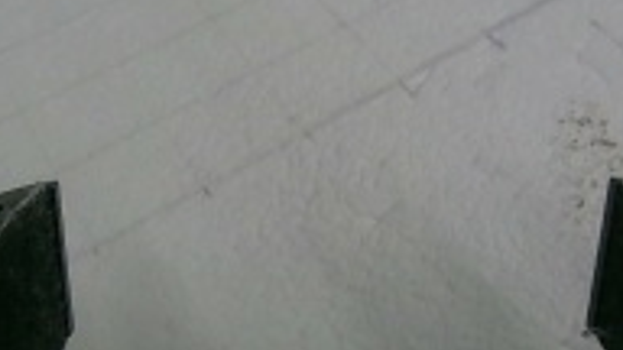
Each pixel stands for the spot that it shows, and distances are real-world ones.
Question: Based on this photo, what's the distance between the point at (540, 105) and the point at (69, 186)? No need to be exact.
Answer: 0.10 metres.

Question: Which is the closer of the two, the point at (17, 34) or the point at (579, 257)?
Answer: The point at (579, 257).

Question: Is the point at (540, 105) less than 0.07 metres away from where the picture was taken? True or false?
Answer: False.

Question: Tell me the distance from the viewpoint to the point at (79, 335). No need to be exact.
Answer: 0.12 metres.

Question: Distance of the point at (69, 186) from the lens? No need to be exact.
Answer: 0.14 metres.

